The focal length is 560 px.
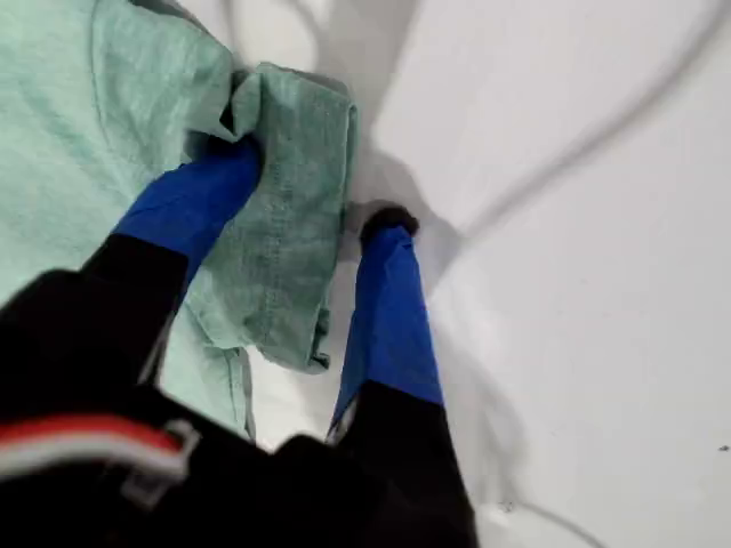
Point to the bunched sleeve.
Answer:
(291,218)

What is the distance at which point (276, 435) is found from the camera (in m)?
0.279

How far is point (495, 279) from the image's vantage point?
185mm
